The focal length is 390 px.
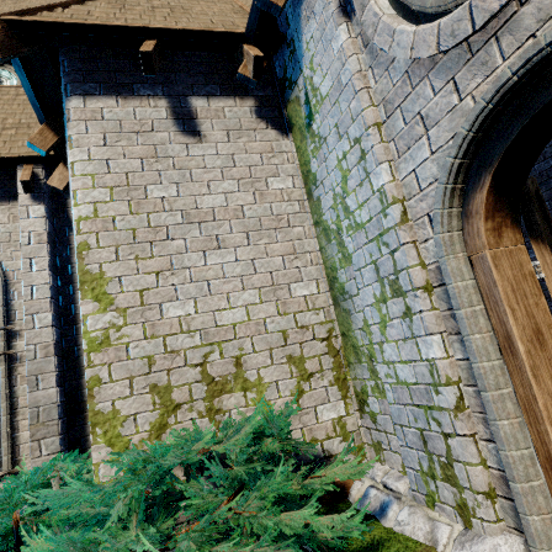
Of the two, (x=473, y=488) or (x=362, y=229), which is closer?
(x=473, y=488)

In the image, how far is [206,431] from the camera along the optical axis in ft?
11.6

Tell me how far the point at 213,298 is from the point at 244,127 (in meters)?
2.51

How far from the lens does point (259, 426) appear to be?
384cm

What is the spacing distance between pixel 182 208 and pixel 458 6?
352 cm

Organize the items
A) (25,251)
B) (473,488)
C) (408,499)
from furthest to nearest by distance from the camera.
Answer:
(25,251) → (408,499) → (473,488)

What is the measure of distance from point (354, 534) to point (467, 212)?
2477 mm

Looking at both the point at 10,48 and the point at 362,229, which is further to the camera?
the point at 10,48

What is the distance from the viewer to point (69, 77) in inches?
196

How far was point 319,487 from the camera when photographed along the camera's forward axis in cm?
313

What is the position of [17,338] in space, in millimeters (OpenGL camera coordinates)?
(-4388, -1042, -6760)

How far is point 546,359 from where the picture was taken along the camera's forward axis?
2616 mm

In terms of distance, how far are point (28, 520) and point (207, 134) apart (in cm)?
487

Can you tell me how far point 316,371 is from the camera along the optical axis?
4931mm

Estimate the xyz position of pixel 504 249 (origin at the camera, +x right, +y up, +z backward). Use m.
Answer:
(1.60, 0.19, -2.75)

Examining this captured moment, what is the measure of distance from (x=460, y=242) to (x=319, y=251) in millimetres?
2613

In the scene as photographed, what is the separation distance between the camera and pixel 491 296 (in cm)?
273

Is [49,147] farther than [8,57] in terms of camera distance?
Yes

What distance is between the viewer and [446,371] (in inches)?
120

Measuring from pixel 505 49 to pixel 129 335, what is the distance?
4.20 m

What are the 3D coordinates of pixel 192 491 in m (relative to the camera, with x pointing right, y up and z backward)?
(-0.63, -1.63, -3.10)

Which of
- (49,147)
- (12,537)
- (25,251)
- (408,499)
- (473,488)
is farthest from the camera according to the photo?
(25,251)

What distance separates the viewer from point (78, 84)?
4.98 metres
